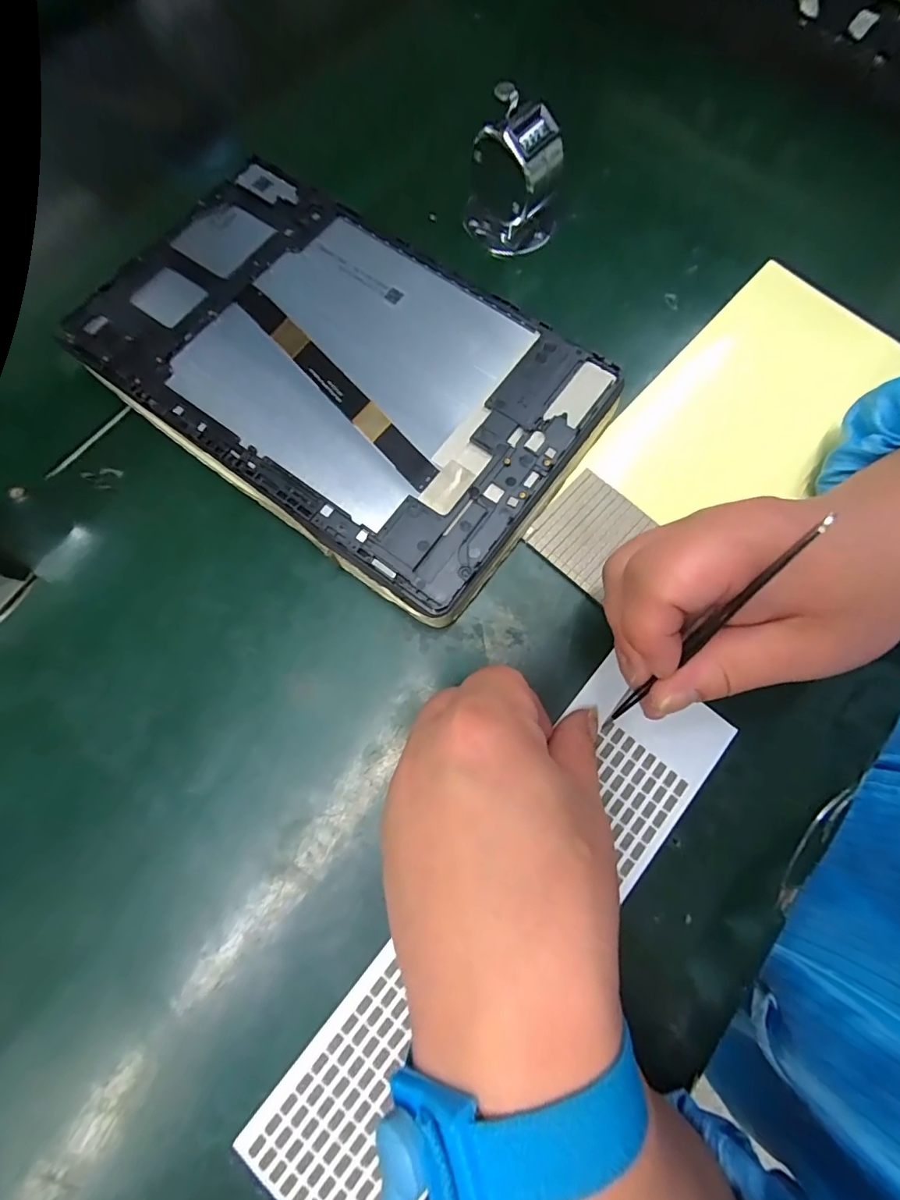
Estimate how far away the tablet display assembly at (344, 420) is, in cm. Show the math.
Edge pixels: (127, 262), (512, 552)
Physical size ≈ 24.1 cm
Apparent size = √((512 - 127)² + (552 - 262)²) = 482 px
Focal length ≈ 480 px
Distance from the camera = focal length · physical size / apparent size = 480 · 24.1 / 482 = 24.0 cm
